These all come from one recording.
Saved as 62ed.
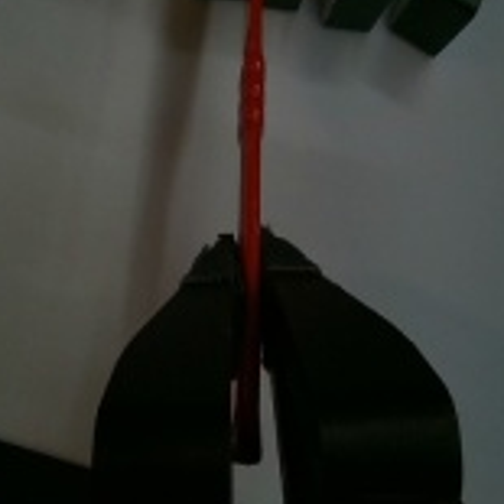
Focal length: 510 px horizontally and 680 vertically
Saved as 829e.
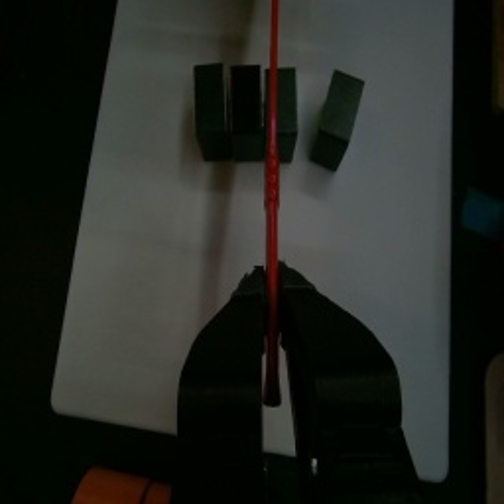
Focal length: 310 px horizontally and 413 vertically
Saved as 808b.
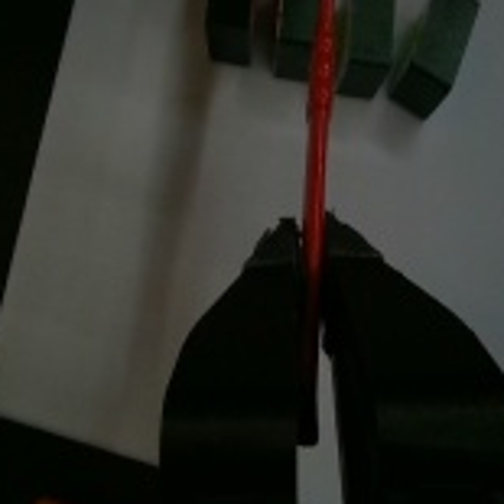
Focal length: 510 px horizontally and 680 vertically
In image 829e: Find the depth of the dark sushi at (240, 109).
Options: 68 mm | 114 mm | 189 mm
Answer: 189 mm
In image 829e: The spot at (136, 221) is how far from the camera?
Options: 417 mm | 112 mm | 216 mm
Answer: 216 mm
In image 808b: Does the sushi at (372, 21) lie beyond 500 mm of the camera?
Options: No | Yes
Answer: No
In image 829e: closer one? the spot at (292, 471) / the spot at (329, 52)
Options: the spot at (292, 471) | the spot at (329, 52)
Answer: the spot at (292, 471)
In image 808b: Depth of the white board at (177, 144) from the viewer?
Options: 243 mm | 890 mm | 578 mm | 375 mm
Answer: 243 mm
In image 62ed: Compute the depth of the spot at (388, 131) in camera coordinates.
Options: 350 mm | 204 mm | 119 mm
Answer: 204 mm
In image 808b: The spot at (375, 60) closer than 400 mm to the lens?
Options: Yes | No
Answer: Yes
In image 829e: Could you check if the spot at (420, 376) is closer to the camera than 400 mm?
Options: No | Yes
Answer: Yes
